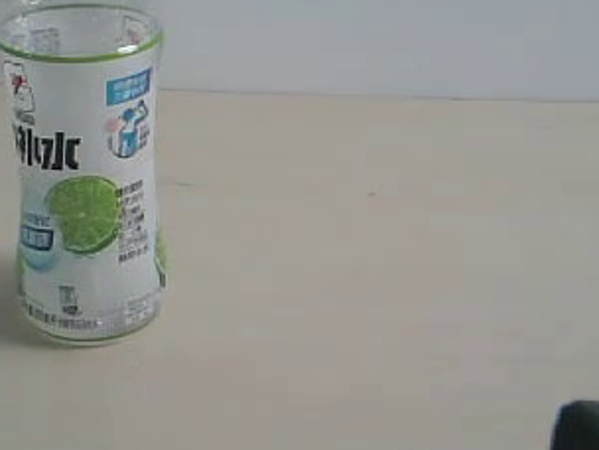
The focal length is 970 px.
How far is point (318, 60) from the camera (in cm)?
68.8
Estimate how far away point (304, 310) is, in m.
0.47
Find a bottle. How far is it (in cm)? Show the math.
Pixel: (79, 36)
Opposite edges: (3, 75), (156, 74)
Apparent size = √((156 - 3)² + (75 - 74)²) = 153 px
True size ≈ 6.2 cm
Distance from the camera = focal length · true size / apparent size = 970 · 6.2 / 153 = 39.3 cm
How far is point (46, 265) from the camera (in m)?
0.43
